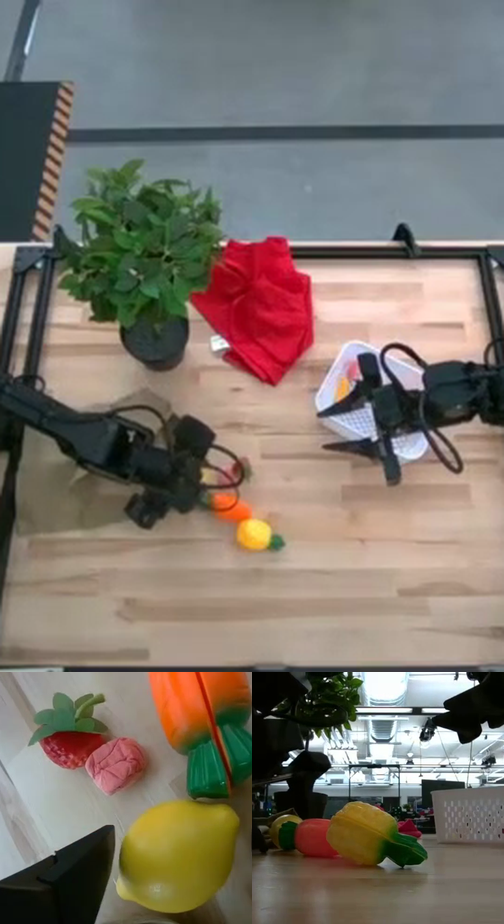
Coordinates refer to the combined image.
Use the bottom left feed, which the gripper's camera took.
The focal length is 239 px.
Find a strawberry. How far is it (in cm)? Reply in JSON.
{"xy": [68, 736], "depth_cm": 12.5}
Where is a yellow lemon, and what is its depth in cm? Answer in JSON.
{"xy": [178, 854], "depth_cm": 9.7}
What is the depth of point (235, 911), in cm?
12.5
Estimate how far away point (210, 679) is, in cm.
9.0
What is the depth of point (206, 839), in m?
0.099
